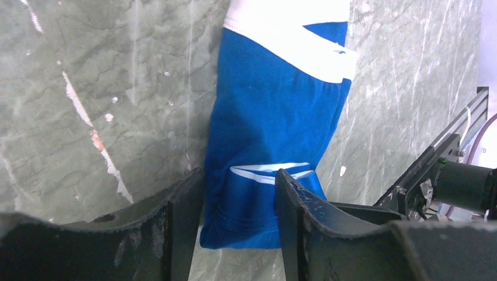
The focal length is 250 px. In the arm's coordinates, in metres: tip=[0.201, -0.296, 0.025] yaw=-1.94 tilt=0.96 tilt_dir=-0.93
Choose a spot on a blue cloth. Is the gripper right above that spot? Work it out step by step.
Blue cloth: at (278, 108)
Where the gripper would land: (237, 171)
Error right in the image ≈ 0.024 m
Error up in the image ≈ 0.037 m
Image right, in the arm's axes = (cos(yaw), sin(yaw)) = (cos(-1.94), sin(-1.94)) = (-0.361, -0.933)
Image up, in the arm's axes = (-sin(yaw), cos(yaw)) = (0.933, -0.361)
Move = error right × image right + error up × image up = 0.024 × (-0.361, -0.933) + 0.037 × (0.933, -0.361) = (0.026, -0.036) m
Target = tip + move = (0.201, -0.296) + (0.026, -0.036) = (0.227, -0.332) m
Distance to move = √(0.026² + (-0.036)²) = 0.044 m
Lined up (within 0.02 m)? 0.044 ≥ 0.02, so no
